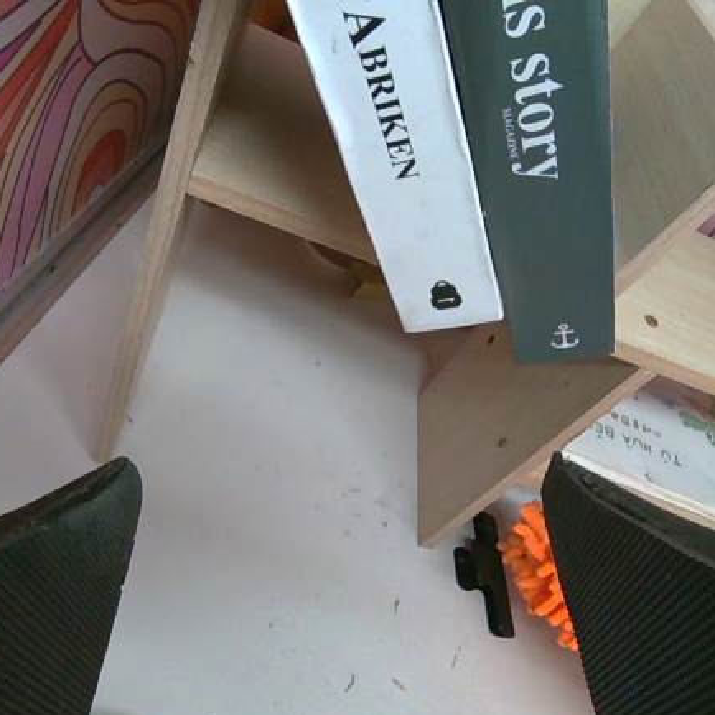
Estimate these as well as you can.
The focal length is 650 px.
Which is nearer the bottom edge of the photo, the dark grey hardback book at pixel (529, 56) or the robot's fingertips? The robot's fingertips.
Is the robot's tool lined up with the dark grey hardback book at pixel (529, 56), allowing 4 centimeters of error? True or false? False.
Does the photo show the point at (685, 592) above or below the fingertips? Below.
